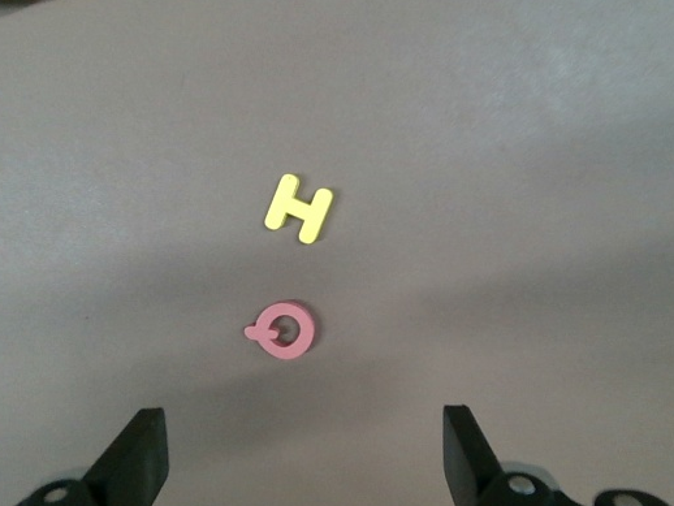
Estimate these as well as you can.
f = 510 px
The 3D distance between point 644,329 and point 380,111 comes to 7.5 in.
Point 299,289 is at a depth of 11.4 in.
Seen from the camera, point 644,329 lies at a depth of 11.0 in.
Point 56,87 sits 11.1 in from the camera.
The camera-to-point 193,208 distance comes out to 11.3 in.
